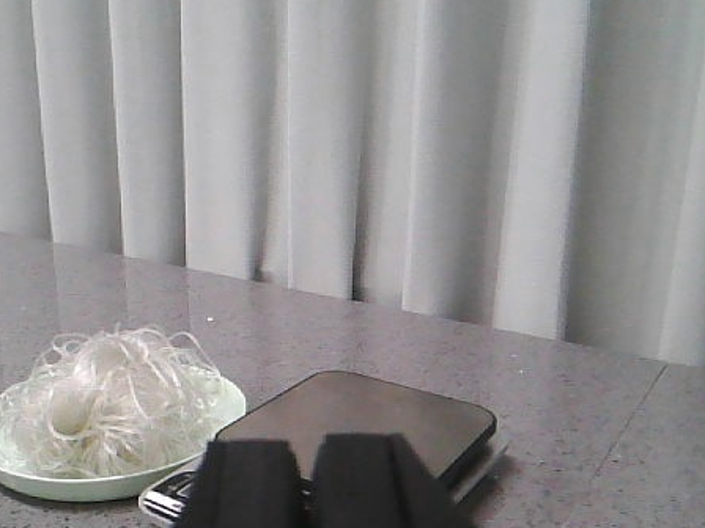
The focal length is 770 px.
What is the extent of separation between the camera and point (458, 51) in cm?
75.6

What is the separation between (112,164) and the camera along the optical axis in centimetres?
106.2

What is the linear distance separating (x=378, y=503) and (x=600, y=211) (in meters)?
0.689

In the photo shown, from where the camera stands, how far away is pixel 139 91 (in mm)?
971

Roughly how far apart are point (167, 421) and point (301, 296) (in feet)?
1.351

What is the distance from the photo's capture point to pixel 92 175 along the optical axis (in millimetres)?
1070

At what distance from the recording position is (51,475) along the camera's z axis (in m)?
0.457

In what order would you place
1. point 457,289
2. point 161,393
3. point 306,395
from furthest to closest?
1. point 457,289
2. point 306,395
3. point 161,393

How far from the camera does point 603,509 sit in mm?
470

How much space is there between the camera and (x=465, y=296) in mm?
827

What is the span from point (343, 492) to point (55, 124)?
106.8 centimetres

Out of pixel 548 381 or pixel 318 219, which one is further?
pixel 318 219

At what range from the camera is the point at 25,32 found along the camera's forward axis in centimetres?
106.7

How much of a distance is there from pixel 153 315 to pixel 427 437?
41.6 cm

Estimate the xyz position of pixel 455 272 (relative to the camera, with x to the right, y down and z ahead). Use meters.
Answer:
(0.107, 0.009, 0.820)

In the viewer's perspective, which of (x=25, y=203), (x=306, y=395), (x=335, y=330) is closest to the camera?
(x=306, y=395)

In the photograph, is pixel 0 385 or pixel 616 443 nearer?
pixel 616 443

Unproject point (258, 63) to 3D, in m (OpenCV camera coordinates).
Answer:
(-0.106, -0.226, 0.877)

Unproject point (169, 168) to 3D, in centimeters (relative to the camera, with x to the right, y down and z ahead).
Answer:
(-23.9, -12.4, 100.0)

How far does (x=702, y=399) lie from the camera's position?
62.8cm

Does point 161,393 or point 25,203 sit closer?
point 161,393

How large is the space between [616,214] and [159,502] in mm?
501

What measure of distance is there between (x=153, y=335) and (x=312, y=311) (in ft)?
0.988
